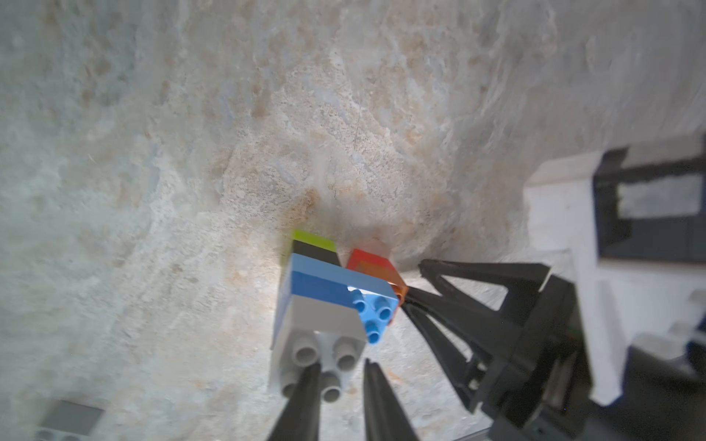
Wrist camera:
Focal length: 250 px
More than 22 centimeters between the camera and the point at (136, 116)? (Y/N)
N.
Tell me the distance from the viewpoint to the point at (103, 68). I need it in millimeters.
125 millimeters.
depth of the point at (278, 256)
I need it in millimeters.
177 millimeters.
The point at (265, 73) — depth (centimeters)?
13.8 centimeters.
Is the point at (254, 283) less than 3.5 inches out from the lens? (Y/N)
N.
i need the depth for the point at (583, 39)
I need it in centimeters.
16.2 centimeters.
